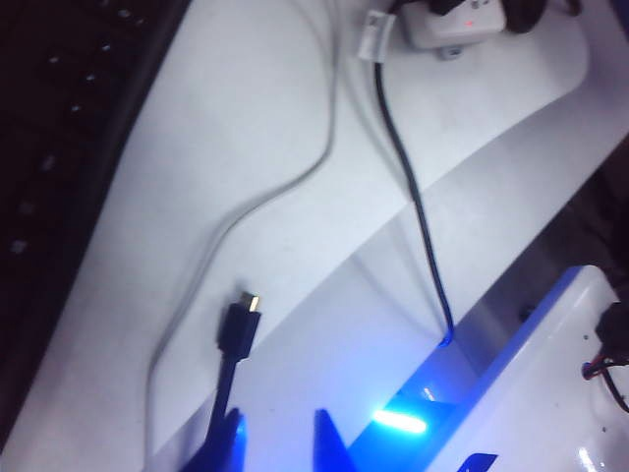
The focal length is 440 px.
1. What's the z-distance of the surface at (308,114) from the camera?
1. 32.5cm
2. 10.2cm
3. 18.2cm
1.
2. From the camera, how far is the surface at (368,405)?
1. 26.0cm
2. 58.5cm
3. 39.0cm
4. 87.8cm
3.
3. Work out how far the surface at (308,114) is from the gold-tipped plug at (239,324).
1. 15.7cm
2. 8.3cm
1.
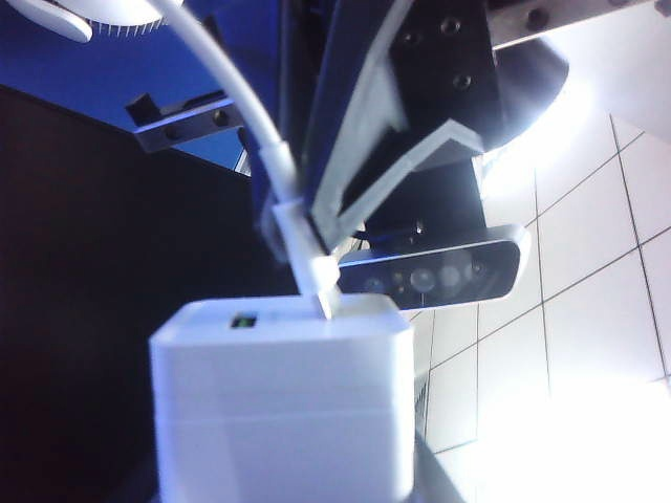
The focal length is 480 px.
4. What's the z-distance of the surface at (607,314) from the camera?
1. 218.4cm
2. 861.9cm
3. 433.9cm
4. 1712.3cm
1.
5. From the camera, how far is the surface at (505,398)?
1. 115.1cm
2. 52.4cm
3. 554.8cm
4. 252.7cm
4.
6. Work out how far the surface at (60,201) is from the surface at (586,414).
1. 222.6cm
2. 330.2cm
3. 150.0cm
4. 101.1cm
1.
